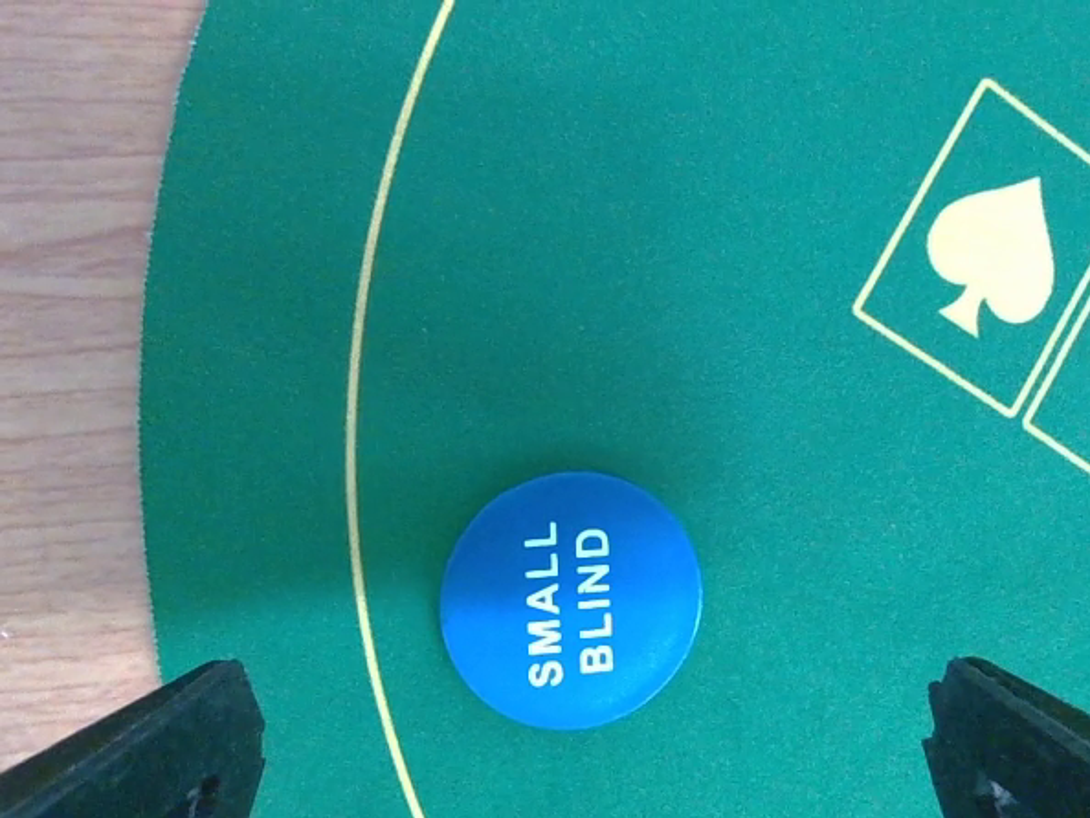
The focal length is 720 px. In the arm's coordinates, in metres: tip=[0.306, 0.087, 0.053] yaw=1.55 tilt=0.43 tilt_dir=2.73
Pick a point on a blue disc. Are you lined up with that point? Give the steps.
Blue disc: pixel (573, 578)
Going straight down, the gripper lands at: (557, 624)
Gap right in the picture ≈ 0.003 m
Gap up in the picture ≈ 0.008 m
Picture right, in the arm's axes = (cos(yaw), sin(yaw)) = (cos(1.55), sin(1.55)) = (0.021, 1.000)
Picture up, in the arm's axes = (-sin(yaw), cos(yaw)) = (-1.000, 0.021)
Move = gap right * picture right + gap up * picture up = 0.003 * (0.021, 1.000) + 0.008 * (-1.000, 0.021) = (-0.008, 0.003) m
Goal = tip + move = (0.306, 0.087) + (-0.008, 0.003) = (0.298, 0.090) m
Length of the move = sqrt((-0.008)^2 + 0.003^2) = 0.009 m
Lined up (within 0.02 m)? 0.009 < 0.02, so yes
